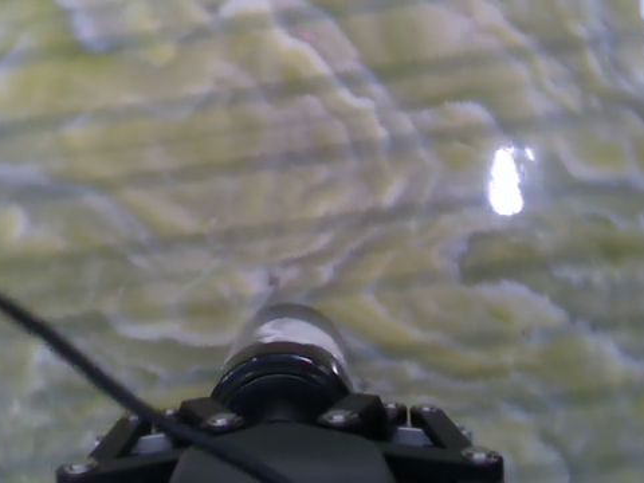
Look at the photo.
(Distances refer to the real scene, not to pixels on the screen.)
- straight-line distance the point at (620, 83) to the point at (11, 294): 372 mm
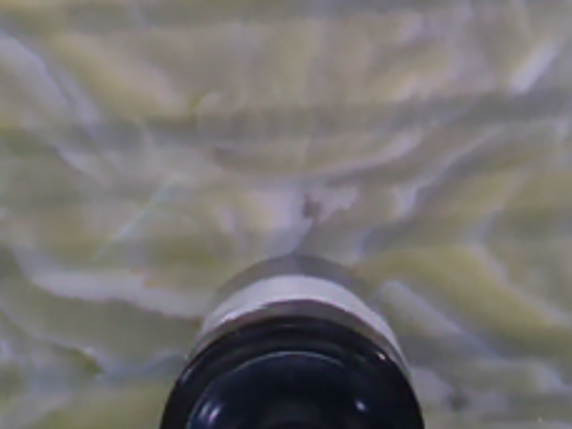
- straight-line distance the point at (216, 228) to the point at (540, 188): 109 mm
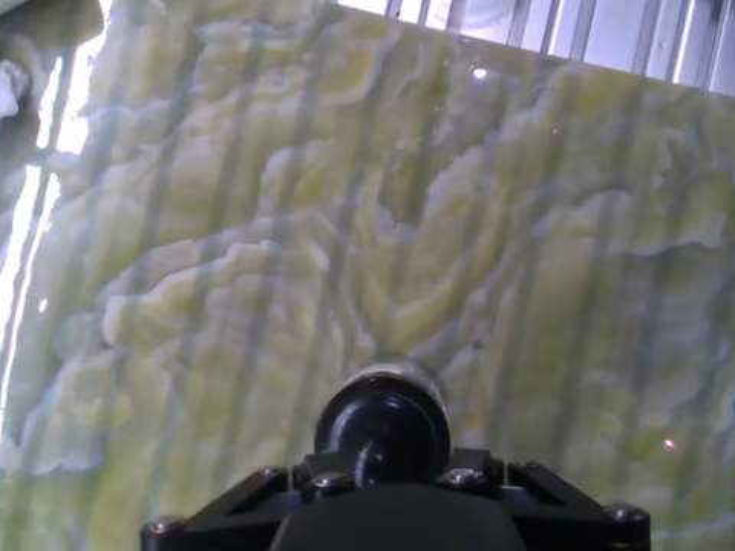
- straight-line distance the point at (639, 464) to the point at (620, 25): 274 mm
